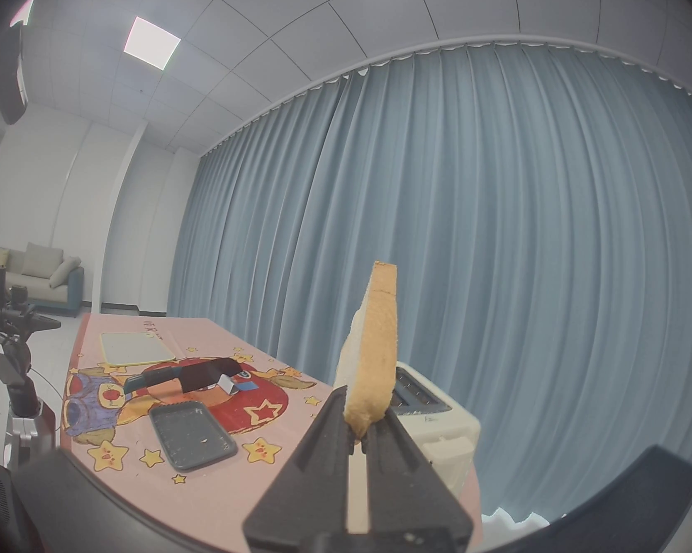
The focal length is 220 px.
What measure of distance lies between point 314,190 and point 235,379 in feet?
3.95

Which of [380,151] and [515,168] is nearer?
[515,168]

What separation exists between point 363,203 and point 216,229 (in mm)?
1864

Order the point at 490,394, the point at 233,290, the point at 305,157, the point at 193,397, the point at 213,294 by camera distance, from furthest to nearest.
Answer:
the point at 213,294 > the point at 233,290 > the point at 305,157 > the point at 490,394 > the point at 193,397

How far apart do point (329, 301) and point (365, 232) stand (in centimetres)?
44.1

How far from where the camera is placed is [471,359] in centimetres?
80.8

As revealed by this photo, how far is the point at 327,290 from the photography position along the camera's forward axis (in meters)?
1.25

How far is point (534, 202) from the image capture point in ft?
2.37

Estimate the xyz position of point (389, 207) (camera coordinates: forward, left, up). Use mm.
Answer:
(1084, -223, 365)

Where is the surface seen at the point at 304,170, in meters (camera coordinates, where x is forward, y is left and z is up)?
(1.494, 0.311, 0.779)

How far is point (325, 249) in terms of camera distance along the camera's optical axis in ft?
4.14

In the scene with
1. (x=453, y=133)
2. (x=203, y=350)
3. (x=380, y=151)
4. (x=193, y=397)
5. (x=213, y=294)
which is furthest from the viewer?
(x=213, y=294)

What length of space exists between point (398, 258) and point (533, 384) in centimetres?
83.9

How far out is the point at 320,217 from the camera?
1.36 meters

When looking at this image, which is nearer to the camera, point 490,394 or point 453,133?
point 490,394

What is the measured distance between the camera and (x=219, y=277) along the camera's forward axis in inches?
77.94

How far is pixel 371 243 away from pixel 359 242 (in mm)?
63

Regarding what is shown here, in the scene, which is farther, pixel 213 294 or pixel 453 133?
pixel 213 294

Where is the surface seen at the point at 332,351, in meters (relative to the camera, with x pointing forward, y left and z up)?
(1.187, 0.077, -0.428)

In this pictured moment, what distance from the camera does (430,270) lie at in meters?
0.94

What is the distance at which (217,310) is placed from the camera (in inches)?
75.79

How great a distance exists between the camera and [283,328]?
51.69 inches

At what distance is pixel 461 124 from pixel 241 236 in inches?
73.62
